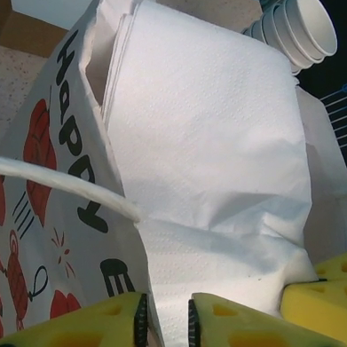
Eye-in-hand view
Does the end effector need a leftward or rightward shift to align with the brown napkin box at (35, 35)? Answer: Hmm, left.
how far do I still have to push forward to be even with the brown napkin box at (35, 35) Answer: Approx. 0.312 meters.
